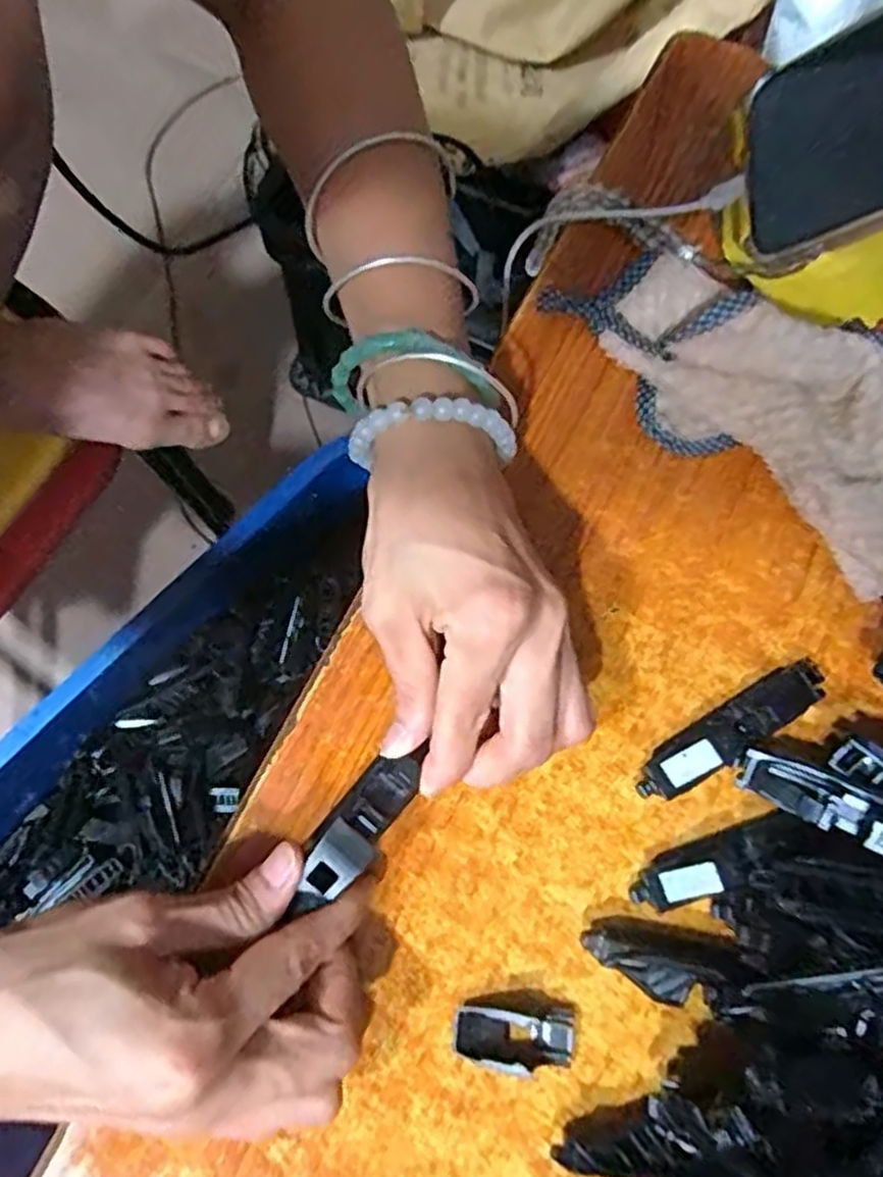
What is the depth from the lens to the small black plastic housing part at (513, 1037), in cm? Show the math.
Opposite edges: (452, 1036), (575, 1036)
Actual size across the view ≈ 4.3 cm
Size in pixels = 575 - 452 = 123 px
Focal length ≈ 750 px
Distance from the camera = focal length · actual size / size in pixels = 750 · 4.3 / 123 = 26.2 cm
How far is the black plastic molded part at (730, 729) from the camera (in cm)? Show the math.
Opposite edges: (638, 792), (820, 674)
Actual size across the view ≈ 8.3 cm
Size in pixels = √((820 - 638)² + (792 - 674)²) = 217 px
Distance from the camera = focal length · actual size / size in pixels = 750 · 8.3 / 217 = 28.7 cm
